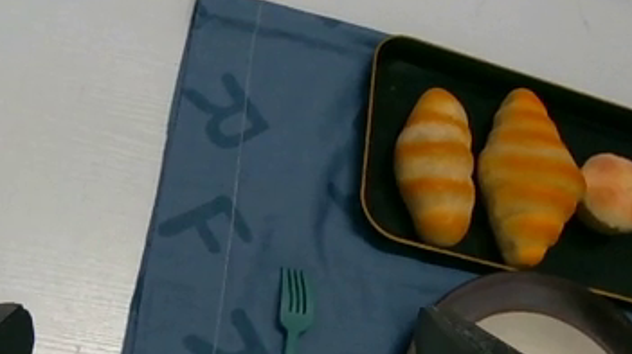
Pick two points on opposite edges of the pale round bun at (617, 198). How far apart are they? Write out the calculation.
Real size ~ 6.1 cm
Opposite edges: (615, 233), (620, 157)
Size in the image = sqrt((620 - 615)**2 + (233 - 157)**2) = 76 px
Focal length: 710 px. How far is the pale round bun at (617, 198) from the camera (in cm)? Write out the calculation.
Depth = focal length * real size / size in the image = 710 * 6.1 / 76 = 57.0 cm
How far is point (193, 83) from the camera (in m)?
0.52
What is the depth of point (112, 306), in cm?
44.5
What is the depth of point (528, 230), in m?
0.51
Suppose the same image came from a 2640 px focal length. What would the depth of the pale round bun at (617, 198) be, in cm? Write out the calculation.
Depth = focal length * real size / size in the image = 2640 * 6.1 / 76 = 211.9 cm
